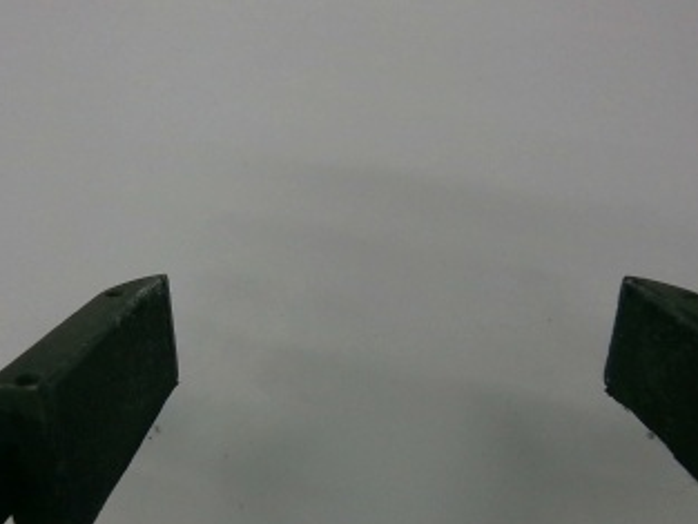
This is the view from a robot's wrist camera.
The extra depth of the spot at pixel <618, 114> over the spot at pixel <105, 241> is 0.033 m.
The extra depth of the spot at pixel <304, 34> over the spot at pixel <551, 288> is 0.064 m.
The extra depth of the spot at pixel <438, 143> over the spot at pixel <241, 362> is 0.043 m.
